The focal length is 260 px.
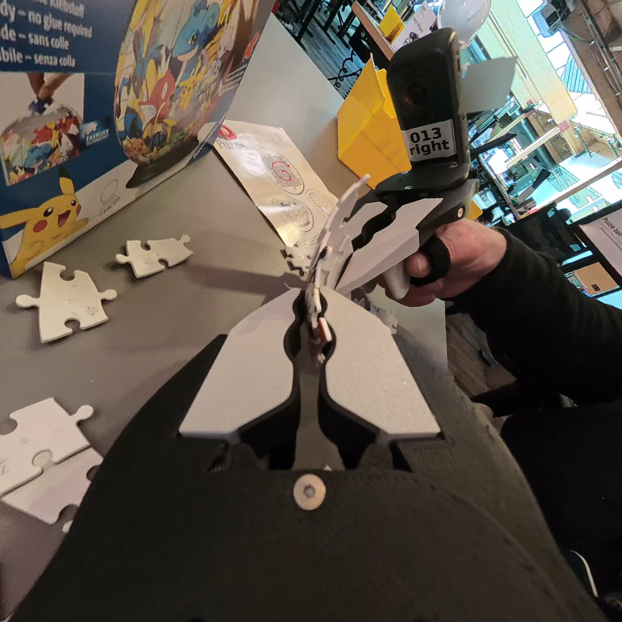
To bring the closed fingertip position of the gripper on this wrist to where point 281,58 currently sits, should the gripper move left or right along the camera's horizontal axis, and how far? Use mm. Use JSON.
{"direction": "left", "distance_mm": 54}

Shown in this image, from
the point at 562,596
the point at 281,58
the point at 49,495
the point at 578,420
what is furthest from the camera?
the point at 281,58

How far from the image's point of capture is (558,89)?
448.9cm

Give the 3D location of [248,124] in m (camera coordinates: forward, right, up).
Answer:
(0.302, -0.072, 0.216)

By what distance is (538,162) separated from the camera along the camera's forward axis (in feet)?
15.859

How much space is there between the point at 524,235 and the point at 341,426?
283.4cm

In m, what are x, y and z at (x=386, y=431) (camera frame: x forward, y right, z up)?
(0.063, 0.018, -0.029)

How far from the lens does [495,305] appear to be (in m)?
0.282

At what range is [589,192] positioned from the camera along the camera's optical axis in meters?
4.580

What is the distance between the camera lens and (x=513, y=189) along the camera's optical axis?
4.504 m

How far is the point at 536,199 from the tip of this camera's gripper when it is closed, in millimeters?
6238

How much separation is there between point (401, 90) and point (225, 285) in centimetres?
18.9

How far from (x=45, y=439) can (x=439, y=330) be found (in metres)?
0.400

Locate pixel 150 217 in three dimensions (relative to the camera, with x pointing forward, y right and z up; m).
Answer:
(0.175, -0.108, 0.062)

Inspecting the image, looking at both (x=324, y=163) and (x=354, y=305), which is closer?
(x=354, y=305)

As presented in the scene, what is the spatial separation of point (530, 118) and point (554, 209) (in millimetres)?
4221

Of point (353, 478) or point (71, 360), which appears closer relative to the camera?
point (353, 478)

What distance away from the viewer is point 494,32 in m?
4.376

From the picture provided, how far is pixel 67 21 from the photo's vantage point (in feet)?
0.234

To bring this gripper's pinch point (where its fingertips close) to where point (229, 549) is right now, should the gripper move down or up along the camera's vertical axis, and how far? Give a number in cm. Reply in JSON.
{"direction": "down", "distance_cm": 4.9}

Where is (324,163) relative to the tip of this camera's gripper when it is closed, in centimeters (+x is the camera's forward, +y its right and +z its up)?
(24.4, 1.9, 20.9)

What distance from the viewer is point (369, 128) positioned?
1.249ft

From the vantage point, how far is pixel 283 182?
11.58 inches

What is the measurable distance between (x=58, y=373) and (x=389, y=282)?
18.7cm

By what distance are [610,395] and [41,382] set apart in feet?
1.641

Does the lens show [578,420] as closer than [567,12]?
Yes

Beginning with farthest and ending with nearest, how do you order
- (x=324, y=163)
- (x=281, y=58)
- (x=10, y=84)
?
(x=281, y=58) > (x=324, y=163) > (x=10, y=84)
